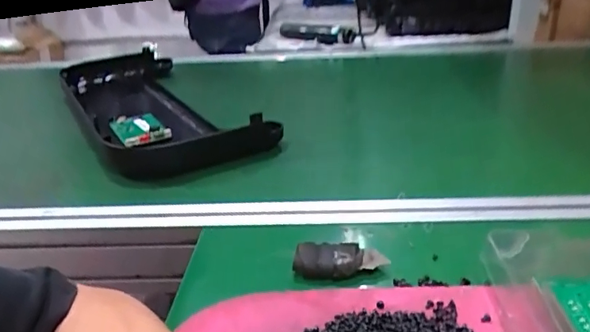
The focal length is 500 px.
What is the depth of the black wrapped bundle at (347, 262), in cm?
40.3
